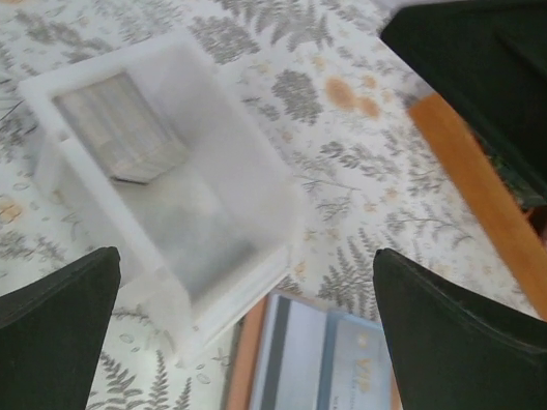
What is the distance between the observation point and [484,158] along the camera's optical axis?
49.8 cm

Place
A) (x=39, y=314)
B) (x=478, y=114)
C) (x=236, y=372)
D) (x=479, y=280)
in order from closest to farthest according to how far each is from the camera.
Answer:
(x=39, y=314) < (x=478, y=114) < (x=236, y=372) < (x=479, y=280)

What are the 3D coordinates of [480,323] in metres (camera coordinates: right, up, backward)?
(0.040, -0.023, -0.088)

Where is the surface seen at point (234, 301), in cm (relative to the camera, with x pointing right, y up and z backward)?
(-2.6, -6.3, -29.0)

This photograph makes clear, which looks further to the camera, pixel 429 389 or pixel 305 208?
pixel 305 208

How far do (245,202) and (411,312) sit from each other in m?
0.225

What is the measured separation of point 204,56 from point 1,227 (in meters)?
0.167

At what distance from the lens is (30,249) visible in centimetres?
26.8

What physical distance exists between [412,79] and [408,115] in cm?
6.5

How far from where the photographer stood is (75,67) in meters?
0.241

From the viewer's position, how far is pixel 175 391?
0.287 m

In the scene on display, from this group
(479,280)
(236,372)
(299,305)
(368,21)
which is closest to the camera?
(236,372)

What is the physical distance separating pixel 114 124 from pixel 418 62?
17.1 centimetres

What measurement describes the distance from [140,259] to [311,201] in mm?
208

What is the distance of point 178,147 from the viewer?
0.279m

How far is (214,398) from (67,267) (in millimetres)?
213

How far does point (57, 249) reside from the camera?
277 millimetres

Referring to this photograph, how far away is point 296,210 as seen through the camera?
0.301 metres

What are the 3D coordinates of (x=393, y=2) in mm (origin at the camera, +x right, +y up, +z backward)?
(161, 273, -605)

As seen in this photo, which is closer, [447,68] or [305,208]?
[447,68]

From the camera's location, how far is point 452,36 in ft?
0.454

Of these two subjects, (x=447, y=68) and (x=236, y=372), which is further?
(x=236, y=372)

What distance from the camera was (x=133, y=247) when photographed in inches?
8.95
